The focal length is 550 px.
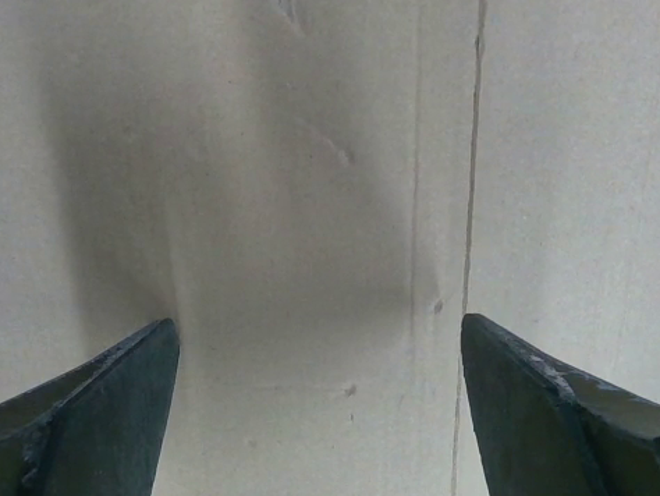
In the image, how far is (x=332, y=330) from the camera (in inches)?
6.16

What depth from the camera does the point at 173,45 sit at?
0.421ft

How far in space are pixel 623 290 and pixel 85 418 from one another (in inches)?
6.26

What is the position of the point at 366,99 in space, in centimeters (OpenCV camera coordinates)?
(0.9, -3.8, 14.0)

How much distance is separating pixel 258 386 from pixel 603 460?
103 mm

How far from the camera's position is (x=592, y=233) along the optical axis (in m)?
0.165

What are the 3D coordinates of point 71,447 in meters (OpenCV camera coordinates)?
(-0.042, 0.032, 0.085)

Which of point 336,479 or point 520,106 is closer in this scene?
point 520,106

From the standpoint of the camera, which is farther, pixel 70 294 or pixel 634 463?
pixel 70 294

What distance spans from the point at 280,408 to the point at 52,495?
0.284 feet

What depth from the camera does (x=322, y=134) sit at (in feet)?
0.462

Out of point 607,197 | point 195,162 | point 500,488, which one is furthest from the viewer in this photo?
point 607,197

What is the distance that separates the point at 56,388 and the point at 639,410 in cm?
9.8

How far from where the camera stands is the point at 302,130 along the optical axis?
140mm

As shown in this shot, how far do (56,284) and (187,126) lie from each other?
5.3 cm

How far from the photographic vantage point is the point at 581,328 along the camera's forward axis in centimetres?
17.4

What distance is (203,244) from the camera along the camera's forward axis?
143mm

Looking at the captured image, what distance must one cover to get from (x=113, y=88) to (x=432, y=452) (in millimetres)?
142

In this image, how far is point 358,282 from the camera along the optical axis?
154 millimetres

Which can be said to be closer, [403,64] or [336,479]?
[403,64]

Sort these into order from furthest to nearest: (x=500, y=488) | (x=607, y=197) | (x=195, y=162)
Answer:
(x=607, y=197) > (x=195, y=162) > (x=500, y=488)

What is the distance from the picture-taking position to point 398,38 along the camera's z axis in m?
0.138

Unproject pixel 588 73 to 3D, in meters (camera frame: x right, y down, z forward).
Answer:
(0.071, -0.048, 0.151)
